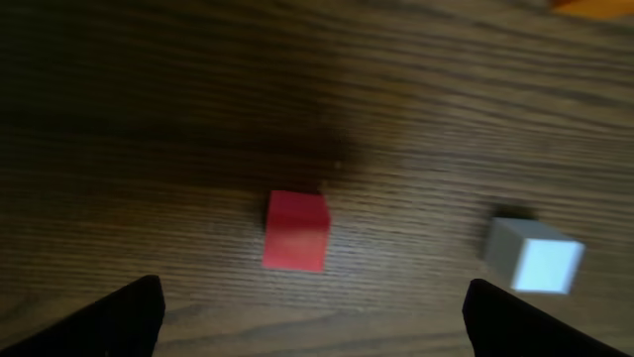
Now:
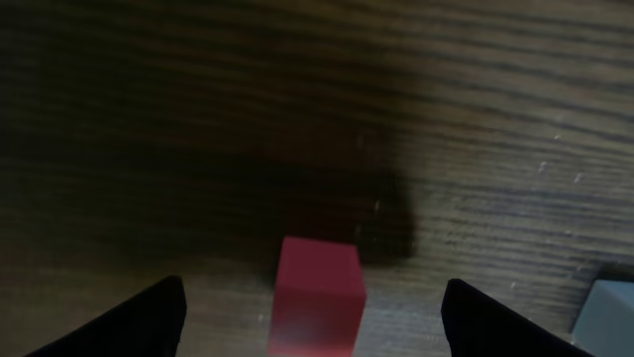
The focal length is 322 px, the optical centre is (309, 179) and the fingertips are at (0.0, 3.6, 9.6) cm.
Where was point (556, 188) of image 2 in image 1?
[460, 150]
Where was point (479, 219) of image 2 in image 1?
[410, 174]
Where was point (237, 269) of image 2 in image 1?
[236, 217]
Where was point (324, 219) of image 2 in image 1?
[299, 176]
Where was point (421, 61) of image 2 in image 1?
[362, 63]
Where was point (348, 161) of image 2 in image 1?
[315, 132]
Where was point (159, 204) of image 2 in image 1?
[179, 167]
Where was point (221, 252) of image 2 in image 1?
[224, 204]
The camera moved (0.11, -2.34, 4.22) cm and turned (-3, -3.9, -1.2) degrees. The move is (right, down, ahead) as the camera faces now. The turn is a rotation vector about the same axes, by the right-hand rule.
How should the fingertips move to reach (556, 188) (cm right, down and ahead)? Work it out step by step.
Match in image 1: (460, 150)
Lens distortion: small
Without the rotation = (460, 150) rotated by (3, 3.9, 1.2) degrees = (489, 135)
Parallax in x = 489 − 556 = -67 px
Pixels from centre = 489 − 309 = 180 px
Depth = (focal length × move right − pixels from centre × move ahead) ÷ parallax = (322 × 0.11 − 180 × 4.22) ÷ (-67) = (35.42 − 759.6) ÷ (-67) = -724.18 ÷ (-67) = 10.8 cm
Right of the camera = (x − centre x) × depth ÷ focal length = (556 − 309) × 10.8 ÷ 322 = 8.3 cm
Down from the camera = (y − centre y) × depth ÷ focal length = (188 − 179) × 10.8 ÷ 322 = 0.3 cm
Offset = (right, down, depth) − fingertips = (8.3, 0.3, 10.8) − (0.0, 3.6, 9.6) = (8.3, -3.3, 1.2) cm
Between the fingers? no
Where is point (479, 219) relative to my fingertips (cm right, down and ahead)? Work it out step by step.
Match in image 1: (410, 174)
Lens distortion: small
Without the rotation = (410, 174) rotated by (3, 3.9, 1.2) degrees = (435, 159)
Parallax in y = 159 − 219 = -60 px
Pixels from centre = 159 − 179 = -20 px
Depth = (focal length × move down − pixels from centre × move ahead) ÷ parallax = (322 × (-2.34) − (-20) × 4.22) ÷ (-60) = (-753.48 − (-84.4)) ÷ (-60) = -669.08 ÷ (-60) = 11.2 cm
Right of the camera = (x − centre x) × depth ÷ focal length = (479 − 309) × 11.2 ÷ 322 = 5.9 cm
Down from the camera = (y − centre y) × depth ÷ focal length = (219 − 179) × 11.2 ÷ 322 = 1.4 cm
Offset = (right, down, depth) − fingertips = (5.9, 1.4, 11.2) − (0.0, 3.6, 9.6) = (5.9, -2.2, 1.6) cm
Between the fingers? no
